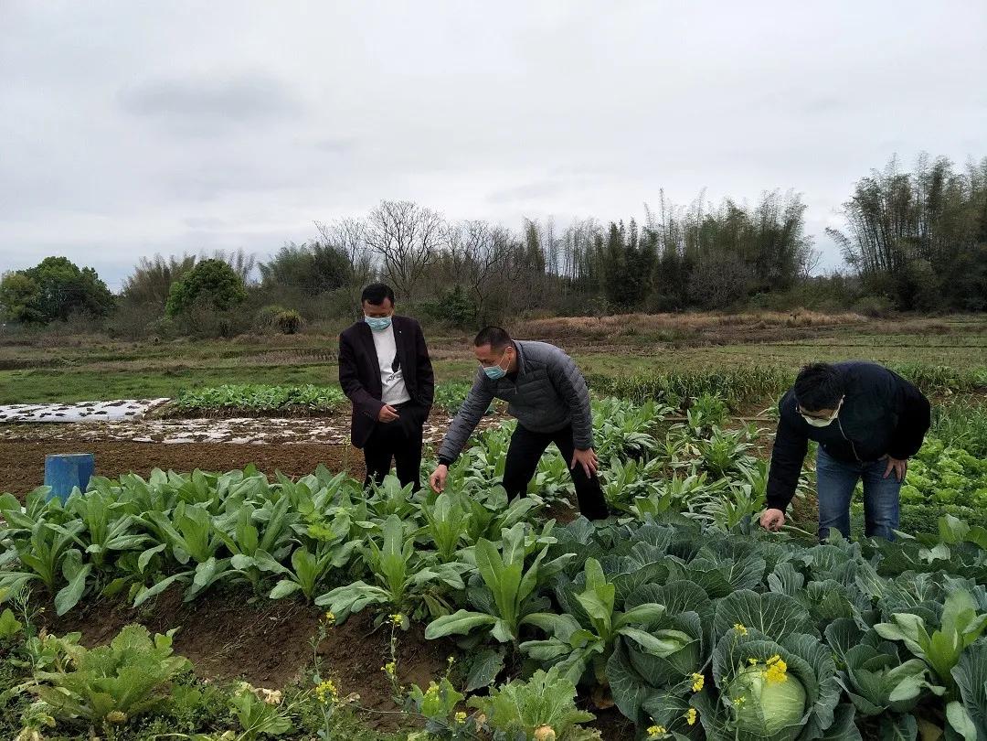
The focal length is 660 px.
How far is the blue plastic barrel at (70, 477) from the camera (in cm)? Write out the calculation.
Opposite edges: (44, 473), (93, 473)
Real size ≈ 28.7 cm
Size in pixels = 93 - 44 = 49 px
Distance from the camera = focal length · real size / size in pixels = 660 · 28.7 / 49 = 386.6 cm
